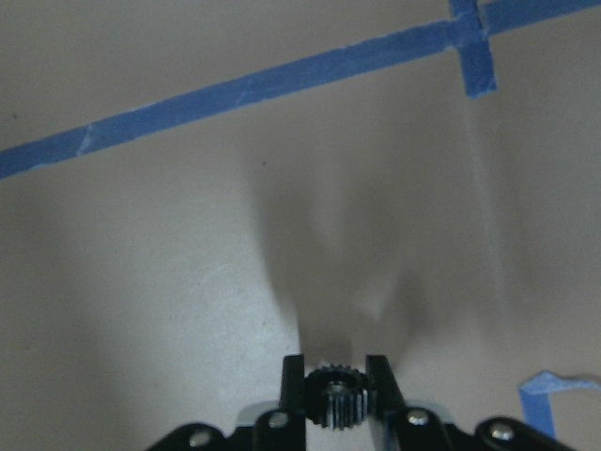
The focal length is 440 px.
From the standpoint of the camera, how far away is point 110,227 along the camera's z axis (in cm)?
16.7

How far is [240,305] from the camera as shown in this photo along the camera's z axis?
166 millimetres

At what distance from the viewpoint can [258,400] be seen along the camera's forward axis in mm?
172

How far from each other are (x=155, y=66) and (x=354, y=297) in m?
0.109

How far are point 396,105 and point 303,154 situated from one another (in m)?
0.036

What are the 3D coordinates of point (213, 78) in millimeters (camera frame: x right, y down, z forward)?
(-31, -51, 153)

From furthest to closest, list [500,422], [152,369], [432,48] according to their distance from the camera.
1. [152,369]
2. [432,48]
3. [500,422]

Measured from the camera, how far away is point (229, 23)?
0.488 ft

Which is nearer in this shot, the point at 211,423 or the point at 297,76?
the point at 297,76

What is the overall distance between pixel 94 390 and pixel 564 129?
0.202 meters

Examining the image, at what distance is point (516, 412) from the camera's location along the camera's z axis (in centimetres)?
16.2

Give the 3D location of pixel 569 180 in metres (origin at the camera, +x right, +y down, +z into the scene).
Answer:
(0.089, -0.015, 0.146)

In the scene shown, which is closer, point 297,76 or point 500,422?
point 500,422

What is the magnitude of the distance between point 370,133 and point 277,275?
0.201 feet

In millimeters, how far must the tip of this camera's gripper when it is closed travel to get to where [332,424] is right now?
22

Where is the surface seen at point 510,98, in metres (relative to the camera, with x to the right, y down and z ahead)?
(0.068, -0.042, 0.143)

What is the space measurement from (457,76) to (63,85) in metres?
0.139

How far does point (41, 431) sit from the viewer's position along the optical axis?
0.611ft

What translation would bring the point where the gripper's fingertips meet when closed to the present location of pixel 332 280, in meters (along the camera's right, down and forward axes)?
(-0.001, -0.037, 0.000)

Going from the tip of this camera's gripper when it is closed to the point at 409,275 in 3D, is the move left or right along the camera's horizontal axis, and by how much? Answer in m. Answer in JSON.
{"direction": "right", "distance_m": 0.027}

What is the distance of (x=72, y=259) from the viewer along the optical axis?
17.1 cm

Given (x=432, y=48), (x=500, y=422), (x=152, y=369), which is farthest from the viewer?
(x=152, y=369)

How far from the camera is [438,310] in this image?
15.8 cm

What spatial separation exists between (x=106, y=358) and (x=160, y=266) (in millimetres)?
47

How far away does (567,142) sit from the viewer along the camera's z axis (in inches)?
5.66

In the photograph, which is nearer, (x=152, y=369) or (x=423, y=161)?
(x=423, y=161)

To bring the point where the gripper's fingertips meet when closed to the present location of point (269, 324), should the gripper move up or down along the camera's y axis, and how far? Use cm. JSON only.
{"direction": "up", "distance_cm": 2.0}
